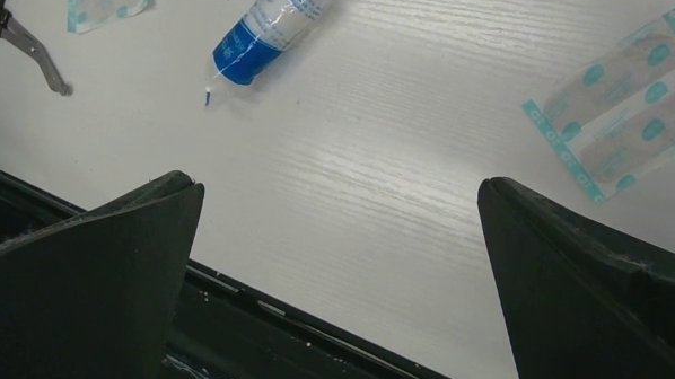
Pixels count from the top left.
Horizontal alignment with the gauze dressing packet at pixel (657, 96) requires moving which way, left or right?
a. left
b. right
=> b. right
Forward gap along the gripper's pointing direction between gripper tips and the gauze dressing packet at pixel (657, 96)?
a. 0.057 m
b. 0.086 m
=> b. 0.086 m
